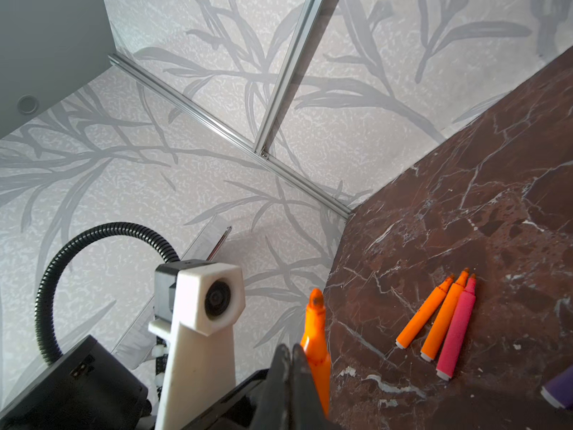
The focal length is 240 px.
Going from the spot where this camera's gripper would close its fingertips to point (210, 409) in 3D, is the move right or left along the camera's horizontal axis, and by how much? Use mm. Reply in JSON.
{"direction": "left", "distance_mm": 41}

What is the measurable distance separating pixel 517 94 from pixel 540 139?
0.135 metres

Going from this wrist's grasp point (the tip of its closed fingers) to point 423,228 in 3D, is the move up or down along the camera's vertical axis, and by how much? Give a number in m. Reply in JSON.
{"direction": "up", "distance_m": 0.027}

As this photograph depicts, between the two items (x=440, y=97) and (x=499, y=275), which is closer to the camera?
(x=499, y=275)

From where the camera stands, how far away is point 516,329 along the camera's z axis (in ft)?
0.795

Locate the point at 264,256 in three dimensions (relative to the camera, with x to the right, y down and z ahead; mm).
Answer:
(-71, 121, 758)

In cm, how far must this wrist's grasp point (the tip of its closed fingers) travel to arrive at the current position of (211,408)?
8.0

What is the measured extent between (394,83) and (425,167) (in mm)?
189

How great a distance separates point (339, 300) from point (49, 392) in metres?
0.547

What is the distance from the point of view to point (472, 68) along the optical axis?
0.464m

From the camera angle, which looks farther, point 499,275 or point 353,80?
point 353,80

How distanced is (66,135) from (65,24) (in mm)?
272

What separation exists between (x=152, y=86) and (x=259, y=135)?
404 millimetres

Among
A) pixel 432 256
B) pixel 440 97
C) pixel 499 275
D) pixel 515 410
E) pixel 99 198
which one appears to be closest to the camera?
pixel 515 410

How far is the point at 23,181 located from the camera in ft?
1.990

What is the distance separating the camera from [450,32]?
17.38 inches

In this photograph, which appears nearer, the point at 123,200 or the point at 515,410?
the point at 515,410

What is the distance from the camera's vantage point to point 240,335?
2.147 ft

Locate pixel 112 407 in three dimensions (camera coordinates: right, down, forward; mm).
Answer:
(-109, 114, 151)

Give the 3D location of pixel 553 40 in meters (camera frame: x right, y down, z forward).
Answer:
(0.430, -0.263, 0.394)

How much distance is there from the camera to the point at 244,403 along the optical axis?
13.3cm

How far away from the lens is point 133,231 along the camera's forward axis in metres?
0.194

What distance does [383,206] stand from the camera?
64.7 centimetres

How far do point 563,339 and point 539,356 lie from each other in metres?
0.023

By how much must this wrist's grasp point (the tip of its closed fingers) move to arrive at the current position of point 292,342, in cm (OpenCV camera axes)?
(1.8, 29.1, 59.9)

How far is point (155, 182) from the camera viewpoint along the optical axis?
72.4cm

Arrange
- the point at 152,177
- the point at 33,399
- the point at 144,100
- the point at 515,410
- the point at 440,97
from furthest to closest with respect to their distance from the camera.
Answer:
the point at 144,100, the point at 152,177, the point at 440,97, the point at 515,410, the point at 33,399
